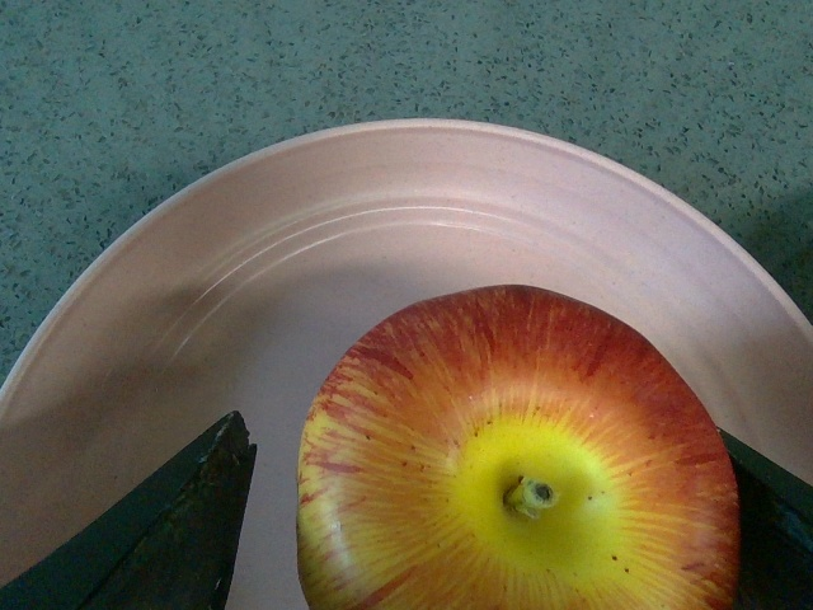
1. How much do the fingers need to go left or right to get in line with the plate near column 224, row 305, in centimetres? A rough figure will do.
left: 6 centimetres
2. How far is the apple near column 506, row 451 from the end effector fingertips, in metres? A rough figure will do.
0.03 metres
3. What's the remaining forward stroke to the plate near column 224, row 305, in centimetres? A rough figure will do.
5 centimetres
